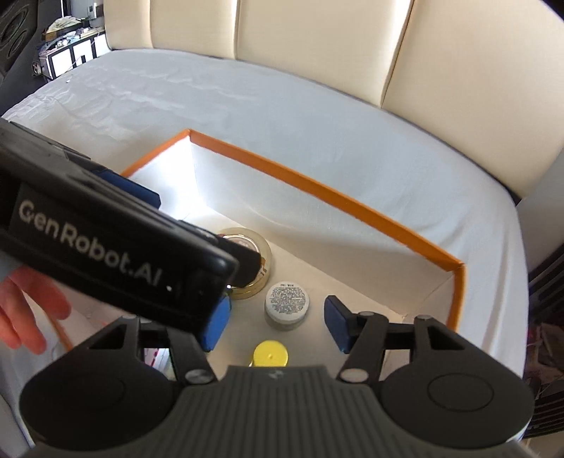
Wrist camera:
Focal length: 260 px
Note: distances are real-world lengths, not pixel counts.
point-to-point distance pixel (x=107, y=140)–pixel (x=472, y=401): 22.3 inches.
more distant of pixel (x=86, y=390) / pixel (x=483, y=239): Pixel (x=483, y=239).
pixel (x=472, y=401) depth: 1.5 inches.
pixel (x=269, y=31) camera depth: 20.6 inches.
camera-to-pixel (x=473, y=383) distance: 1.8 inches.
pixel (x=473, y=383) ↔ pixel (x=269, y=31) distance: 29.4 inches.
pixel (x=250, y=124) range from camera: 17.3 inches.
